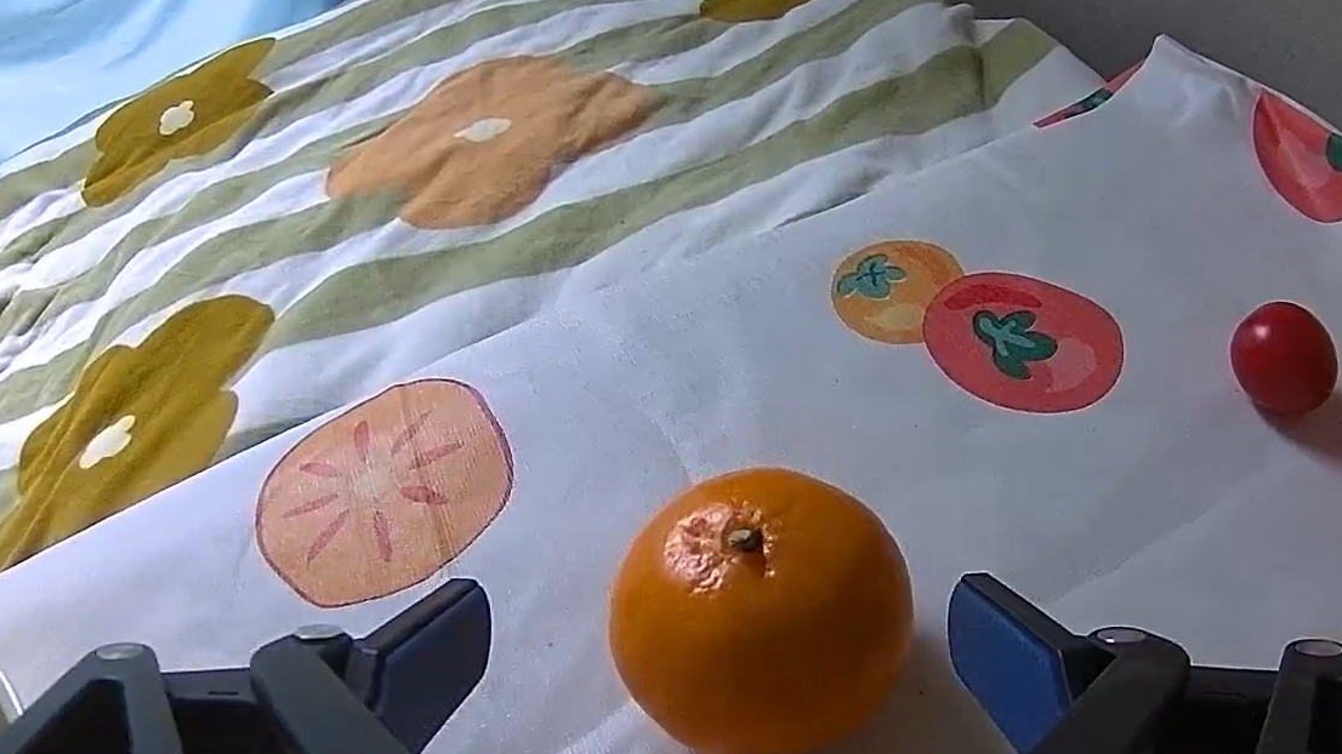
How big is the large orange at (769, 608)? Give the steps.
Actual span ≈ 5.7 cm
Edge pixels: (656, 722), (868, 510)
Span in pixels = sqrt((868 - 656)^2 + (722 - 510)^2) = 300 px
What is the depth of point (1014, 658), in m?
0.114
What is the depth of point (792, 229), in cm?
30.7
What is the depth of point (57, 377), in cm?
61.4
